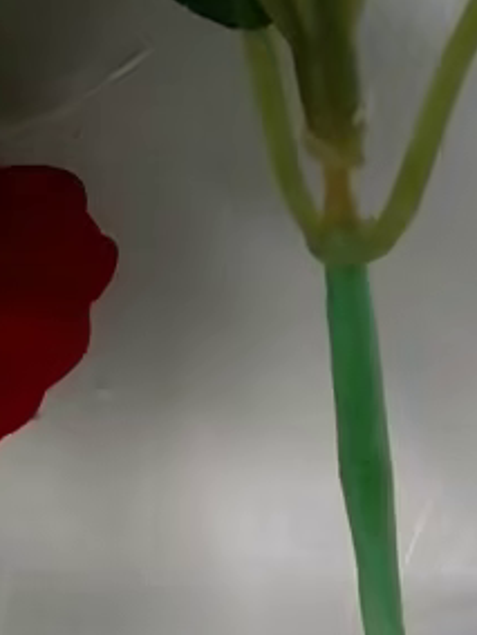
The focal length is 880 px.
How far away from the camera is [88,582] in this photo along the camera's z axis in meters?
0.126

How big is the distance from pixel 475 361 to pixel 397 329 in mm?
11

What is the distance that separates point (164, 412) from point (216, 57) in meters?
0.047

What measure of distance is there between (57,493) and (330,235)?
52mm

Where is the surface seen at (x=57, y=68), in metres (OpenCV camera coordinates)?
(-0.022, -0.031, 0.107)

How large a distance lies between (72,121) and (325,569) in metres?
0.069

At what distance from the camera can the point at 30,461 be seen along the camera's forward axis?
0.122m

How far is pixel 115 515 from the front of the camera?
12.3 cm

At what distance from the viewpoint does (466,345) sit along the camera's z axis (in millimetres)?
113

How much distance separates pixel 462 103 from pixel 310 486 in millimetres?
54

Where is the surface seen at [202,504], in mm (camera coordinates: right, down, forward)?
(-5, 26, 122)

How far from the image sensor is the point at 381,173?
109 mm

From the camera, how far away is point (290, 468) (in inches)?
4.71

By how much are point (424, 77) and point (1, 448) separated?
7.5 centimetres

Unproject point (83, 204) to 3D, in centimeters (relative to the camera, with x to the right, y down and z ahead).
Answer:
(-1.9, -1.4, 10.9)

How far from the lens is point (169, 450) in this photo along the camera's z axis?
0.393ft

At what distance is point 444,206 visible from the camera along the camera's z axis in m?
0.109

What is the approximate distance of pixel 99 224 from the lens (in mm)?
112
